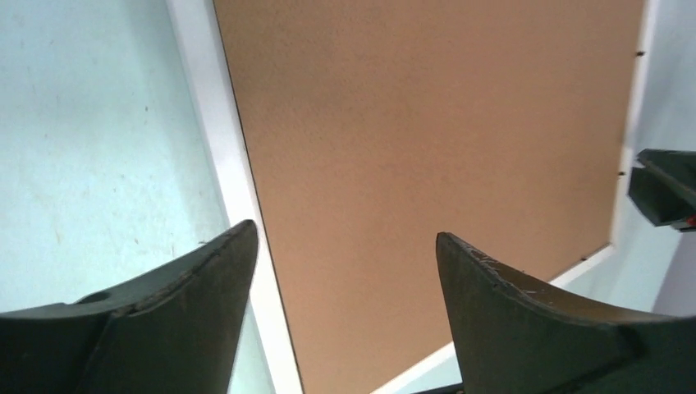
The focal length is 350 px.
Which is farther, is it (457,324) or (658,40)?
(658,40)

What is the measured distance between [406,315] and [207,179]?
0.201m

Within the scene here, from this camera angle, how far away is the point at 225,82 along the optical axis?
19.6 cm

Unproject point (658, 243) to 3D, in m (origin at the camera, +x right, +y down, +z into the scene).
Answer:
(0.502, 0.073, 0.568)

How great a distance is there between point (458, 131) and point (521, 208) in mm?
120

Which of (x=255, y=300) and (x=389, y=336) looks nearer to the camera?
(x=255, y=300)

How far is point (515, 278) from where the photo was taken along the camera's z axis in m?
0.093

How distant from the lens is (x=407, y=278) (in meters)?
0.293

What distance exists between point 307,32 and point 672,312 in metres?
0.822

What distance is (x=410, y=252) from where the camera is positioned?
0.287m

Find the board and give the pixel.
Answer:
(427, 123)

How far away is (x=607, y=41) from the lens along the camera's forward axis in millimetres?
342

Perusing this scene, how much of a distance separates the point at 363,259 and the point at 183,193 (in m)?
0.133

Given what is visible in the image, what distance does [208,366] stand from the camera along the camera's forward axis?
98mm

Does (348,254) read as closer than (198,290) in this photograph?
No

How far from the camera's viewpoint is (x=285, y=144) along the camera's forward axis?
0.215m

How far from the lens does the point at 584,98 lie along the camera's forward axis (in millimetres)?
345

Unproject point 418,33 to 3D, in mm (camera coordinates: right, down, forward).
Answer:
(47, -113, 239)
